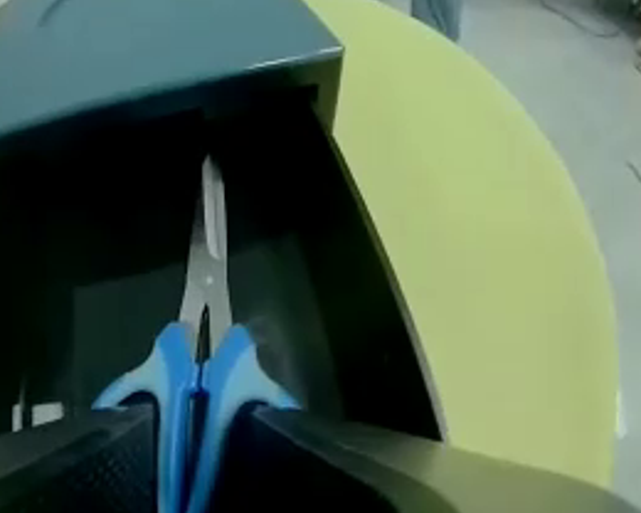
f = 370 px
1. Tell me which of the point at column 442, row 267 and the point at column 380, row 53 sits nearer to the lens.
point at column 442, row 267
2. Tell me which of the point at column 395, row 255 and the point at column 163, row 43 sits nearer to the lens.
point at column 163, row 43
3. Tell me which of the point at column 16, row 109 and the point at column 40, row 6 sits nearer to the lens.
point at column 16, row 109
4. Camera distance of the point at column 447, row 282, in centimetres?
15.1
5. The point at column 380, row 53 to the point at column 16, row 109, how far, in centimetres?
20.7
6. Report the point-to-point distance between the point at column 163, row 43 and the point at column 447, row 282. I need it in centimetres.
13.6
